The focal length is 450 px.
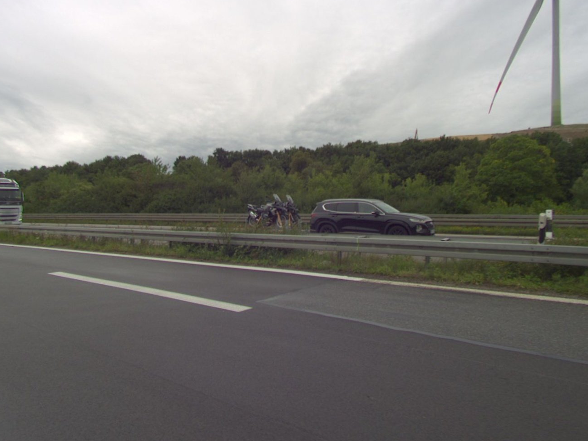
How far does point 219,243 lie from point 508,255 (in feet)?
22.8

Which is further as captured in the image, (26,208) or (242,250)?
(26,208)

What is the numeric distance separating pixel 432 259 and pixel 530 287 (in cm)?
184

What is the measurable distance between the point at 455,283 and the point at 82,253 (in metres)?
11.8

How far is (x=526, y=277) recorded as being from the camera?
27.7 feet

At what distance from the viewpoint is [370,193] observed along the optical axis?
28.7m

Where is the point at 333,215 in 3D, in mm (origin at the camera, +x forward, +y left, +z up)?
(17837, -1502, 191)

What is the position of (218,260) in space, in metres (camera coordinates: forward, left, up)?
(11.75, 1.99, -1.00)

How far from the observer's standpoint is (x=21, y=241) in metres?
17.9

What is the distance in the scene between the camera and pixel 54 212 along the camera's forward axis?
4750cm

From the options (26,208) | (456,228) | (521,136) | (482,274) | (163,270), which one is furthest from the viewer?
(521,136)

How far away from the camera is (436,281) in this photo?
8.62 m

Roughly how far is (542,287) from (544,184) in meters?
56.0

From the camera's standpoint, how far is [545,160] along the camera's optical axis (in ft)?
194

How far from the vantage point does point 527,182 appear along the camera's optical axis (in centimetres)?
5669

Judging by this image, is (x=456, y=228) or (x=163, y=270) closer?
(x=163, y=270)

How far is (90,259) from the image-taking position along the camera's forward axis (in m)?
13.4

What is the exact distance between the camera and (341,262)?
33.6ft

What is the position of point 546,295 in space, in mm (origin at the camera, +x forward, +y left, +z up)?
(7407, -3842, -1106)

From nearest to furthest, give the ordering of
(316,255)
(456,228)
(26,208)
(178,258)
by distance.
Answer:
1. (316,255)
2. (178,258)
3. (456,228)
4. (26,208)

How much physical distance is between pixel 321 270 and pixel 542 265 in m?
4.07

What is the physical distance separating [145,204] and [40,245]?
23.8 meters

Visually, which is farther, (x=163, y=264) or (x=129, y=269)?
(x=163, y=264)
